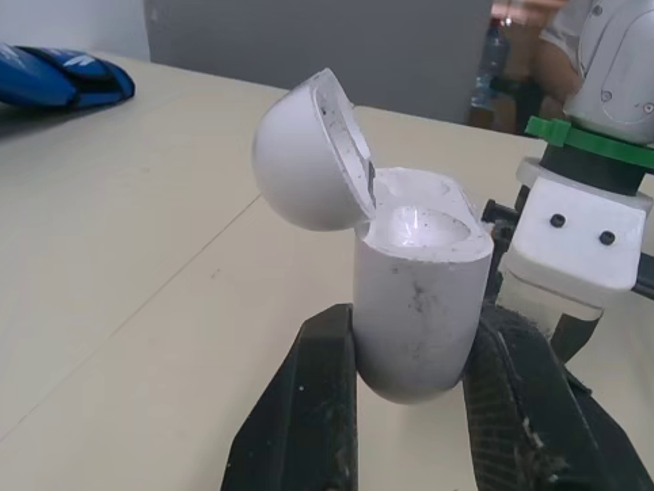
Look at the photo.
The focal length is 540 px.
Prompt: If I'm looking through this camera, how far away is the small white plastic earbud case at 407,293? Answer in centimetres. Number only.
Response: 7.4

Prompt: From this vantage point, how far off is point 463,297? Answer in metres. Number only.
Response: 0.074

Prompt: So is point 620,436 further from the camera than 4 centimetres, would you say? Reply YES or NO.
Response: YES.

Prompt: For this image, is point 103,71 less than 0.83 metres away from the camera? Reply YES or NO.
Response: YES.

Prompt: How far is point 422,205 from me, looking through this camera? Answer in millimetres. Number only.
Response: 82

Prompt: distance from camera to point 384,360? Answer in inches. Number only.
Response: 3.1

